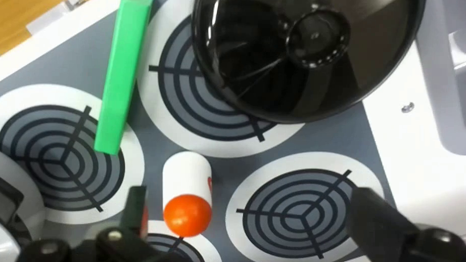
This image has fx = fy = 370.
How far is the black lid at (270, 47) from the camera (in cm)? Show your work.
Actual size: about 12.3 cm
Endpoints: (192, 47), (409, 47)
Size in pixels = 409 - 192 = 217 px
Depth = focal length * actual size / size in pixels = 370 * 12.3 / 217 = 21.0 cm
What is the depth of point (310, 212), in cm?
28.0
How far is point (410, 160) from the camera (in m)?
0.254
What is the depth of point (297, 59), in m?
0.195
